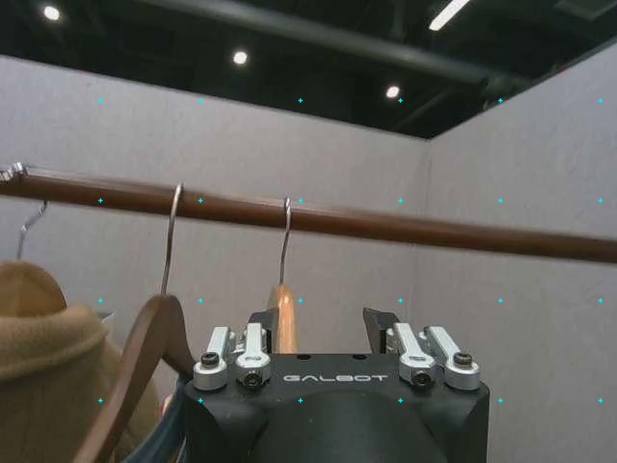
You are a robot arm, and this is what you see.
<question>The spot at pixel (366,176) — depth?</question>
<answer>2.24 meters</answer>
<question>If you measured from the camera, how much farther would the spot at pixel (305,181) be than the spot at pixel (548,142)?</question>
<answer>0.70 meters</answer>
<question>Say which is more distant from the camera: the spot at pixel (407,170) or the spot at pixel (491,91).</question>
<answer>the spot at pixel (491,91)</answer>
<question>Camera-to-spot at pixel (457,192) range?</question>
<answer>1.98 meters</answer>
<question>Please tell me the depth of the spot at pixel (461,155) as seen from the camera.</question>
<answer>1.98 meters</answer>
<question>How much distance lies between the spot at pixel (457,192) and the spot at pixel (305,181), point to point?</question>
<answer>0.82 meters</answer>
